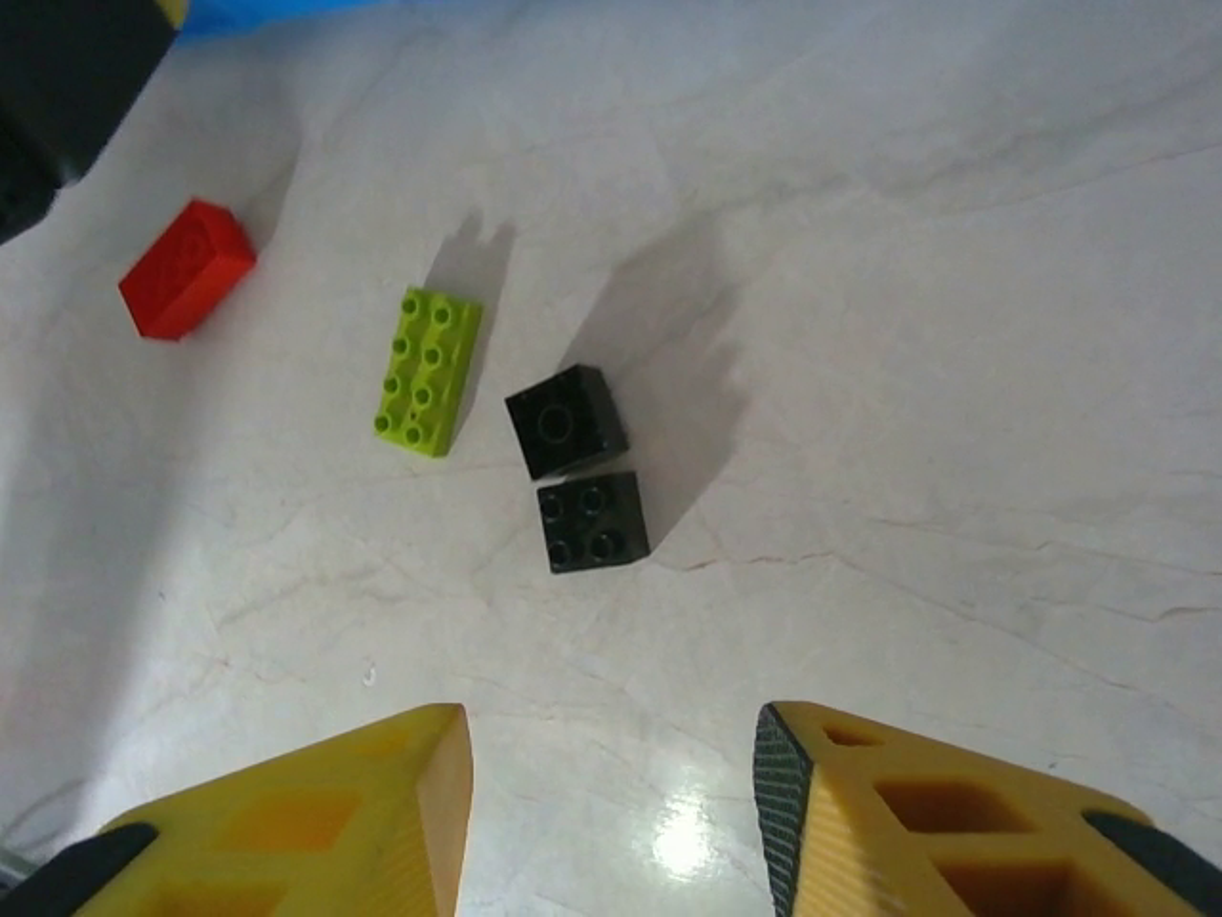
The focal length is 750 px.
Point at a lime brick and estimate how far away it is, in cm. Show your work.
Location: (430, 367)
Edges: (408, 450), (446, 292)
Size in the image = sqrt((446 - 408)**2 + (450 - 292)**2) = 163 px
Actual size ~ 6.4 cm
Depth = focal length * actual size / size in the image = 750 * 6.4 / 163 = 29.4 cm
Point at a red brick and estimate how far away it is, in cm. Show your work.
Location: (184, 268)
Edges: (135, 328), (236, 218)
Size in the image = sqrt((236 - 135)**2 + (328 - 218)**2) = 149 px
Actual size ~ 7.0 cm
Depth = focal length * actual size / size in the image = 750 * 7.0 / 149 = 35.2 cm
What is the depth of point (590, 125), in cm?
27.6
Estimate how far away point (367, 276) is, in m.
0.320
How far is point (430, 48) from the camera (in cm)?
30.3
